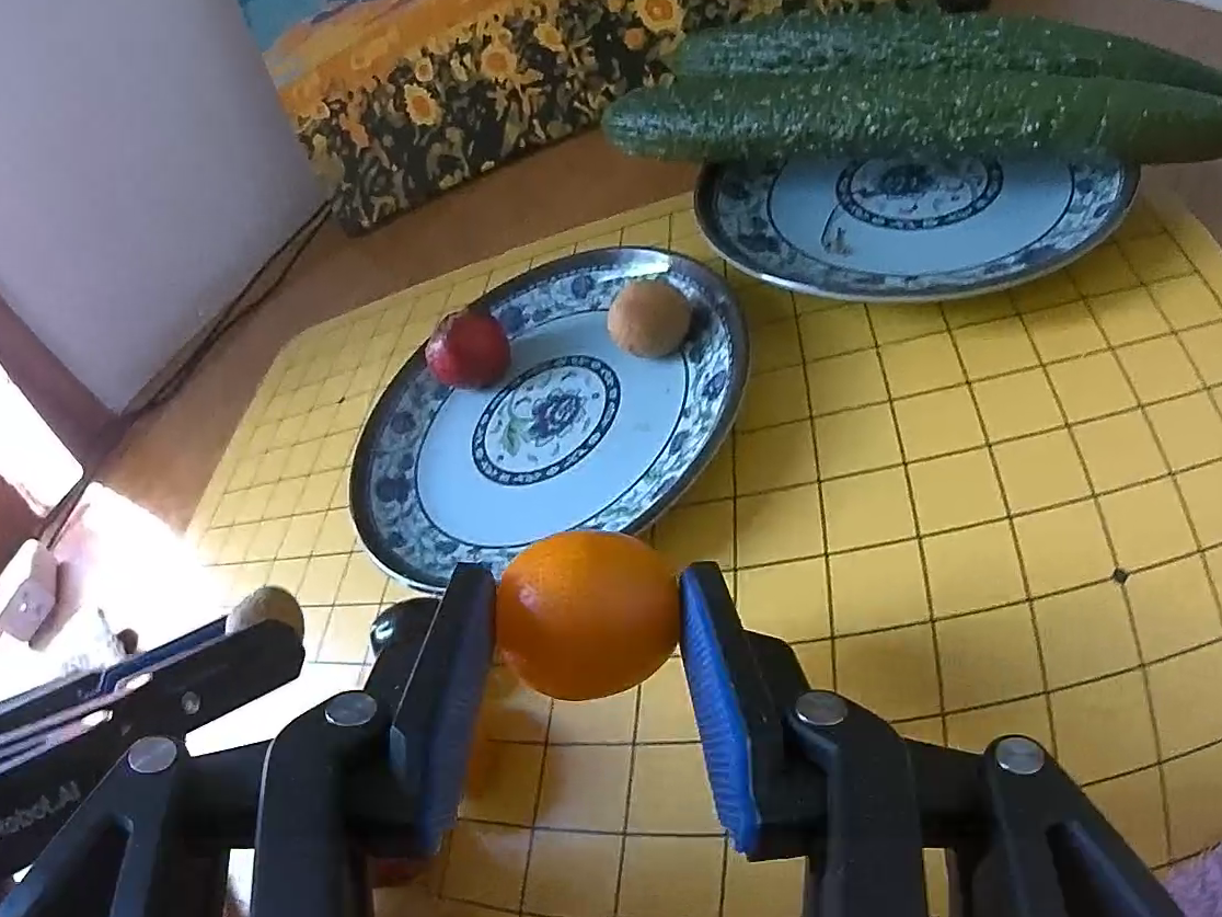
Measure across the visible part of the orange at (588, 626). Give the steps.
Actual span ≈ 3.0 cm
Edges: (588, 530), (588, 700)
Span in the image = 700 - 530 = 170 px
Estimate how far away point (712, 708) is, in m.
0.085
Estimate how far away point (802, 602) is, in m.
0.150
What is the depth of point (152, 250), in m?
0.485
